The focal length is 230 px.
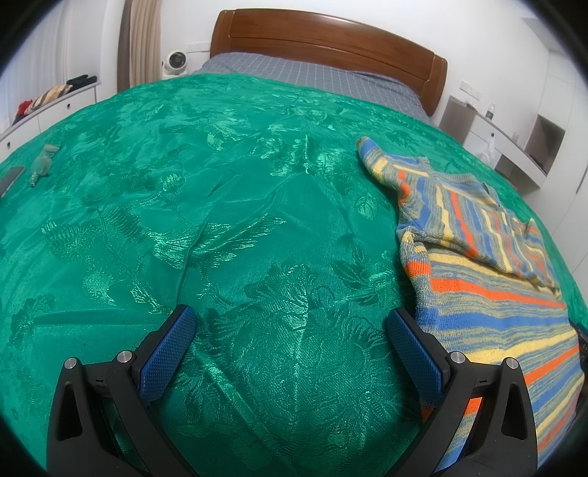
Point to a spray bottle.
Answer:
(43, 161)

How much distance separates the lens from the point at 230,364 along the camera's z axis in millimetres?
82

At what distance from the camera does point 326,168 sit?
20.1 centimetres

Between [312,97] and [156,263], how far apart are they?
0.649 metres

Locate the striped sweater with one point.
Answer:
(488,278)

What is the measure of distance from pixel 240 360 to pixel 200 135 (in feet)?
0.760

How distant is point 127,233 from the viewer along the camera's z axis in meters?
0.109

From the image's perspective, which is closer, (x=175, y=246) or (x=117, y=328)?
(x=117, y=328)

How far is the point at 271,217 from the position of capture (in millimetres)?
141

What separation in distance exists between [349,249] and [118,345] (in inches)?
5.42

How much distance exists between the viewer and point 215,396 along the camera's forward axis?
0.071 metres

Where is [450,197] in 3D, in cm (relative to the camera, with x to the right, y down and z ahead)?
(19.2, -5.4, 22.0)

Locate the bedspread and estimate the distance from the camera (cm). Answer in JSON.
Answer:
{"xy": [228, 205], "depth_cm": 14.3}

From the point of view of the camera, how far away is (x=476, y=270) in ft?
0.455

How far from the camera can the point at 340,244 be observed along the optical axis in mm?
137

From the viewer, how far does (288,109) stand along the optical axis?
1.194 ft

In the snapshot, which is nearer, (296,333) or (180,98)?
(296,333)

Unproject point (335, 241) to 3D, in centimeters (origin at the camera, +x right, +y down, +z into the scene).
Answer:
(2.7, 0.0, 13.7)

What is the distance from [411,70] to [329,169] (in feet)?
5.801

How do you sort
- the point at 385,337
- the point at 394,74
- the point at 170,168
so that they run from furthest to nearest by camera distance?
1. the point at 394,74
2. the point at 170,168
3. the point at 385,337
